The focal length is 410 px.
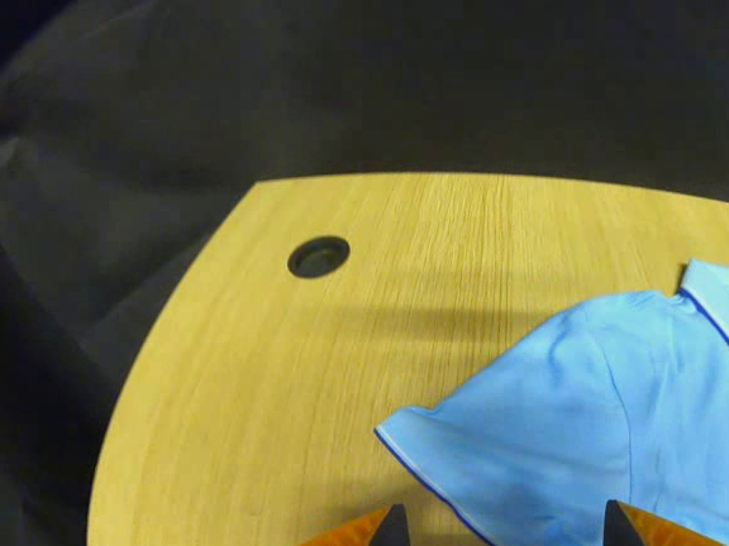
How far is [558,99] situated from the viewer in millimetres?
303

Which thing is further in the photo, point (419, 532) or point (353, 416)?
point (353, 416)

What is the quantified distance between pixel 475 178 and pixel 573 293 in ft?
0.63

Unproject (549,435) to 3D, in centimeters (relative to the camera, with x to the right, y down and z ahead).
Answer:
(10.3, 10.6, 19.7)

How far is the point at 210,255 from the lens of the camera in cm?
41.2

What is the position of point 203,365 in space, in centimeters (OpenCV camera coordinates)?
(-13.6, 7.6, 30.7)

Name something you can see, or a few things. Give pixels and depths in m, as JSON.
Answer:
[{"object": "wooden counter", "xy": [262, 383], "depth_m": 0.280}]

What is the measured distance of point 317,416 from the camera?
0.25 m

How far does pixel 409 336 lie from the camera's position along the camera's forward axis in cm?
28.1

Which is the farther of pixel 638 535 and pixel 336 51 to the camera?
pixel 336 51

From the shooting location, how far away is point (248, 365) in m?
0.29

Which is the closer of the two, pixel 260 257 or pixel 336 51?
pixel 336 51

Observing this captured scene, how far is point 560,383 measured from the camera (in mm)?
220

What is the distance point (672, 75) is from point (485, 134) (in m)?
0.19

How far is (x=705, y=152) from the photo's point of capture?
28.3 cm

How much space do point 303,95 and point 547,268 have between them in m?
0.29

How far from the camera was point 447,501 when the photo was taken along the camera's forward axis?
0.601 feet

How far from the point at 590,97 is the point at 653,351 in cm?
25.5
